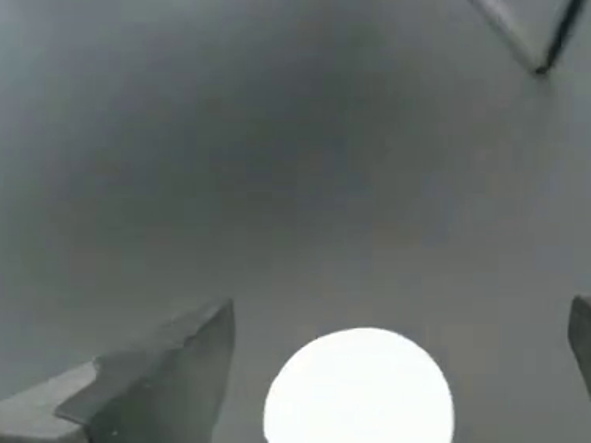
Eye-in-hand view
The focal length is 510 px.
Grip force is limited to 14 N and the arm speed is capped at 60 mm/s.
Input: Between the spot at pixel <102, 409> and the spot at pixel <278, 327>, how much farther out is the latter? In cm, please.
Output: 14.4cm
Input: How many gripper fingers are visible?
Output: Two
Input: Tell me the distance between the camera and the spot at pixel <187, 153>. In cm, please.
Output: 25.5cm
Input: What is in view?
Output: A bright white rounded object, two dark gripper fingers, and part of a dark-edged object on a grey surface.
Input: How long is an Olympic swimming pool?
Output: 50 metres
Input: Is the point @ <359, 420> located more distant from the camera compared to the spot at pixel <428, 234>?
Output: no
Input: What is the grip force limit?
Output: The grip force limit is 14 N.
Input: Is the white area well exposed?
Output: No, it is overexposed and shows no surface detail.
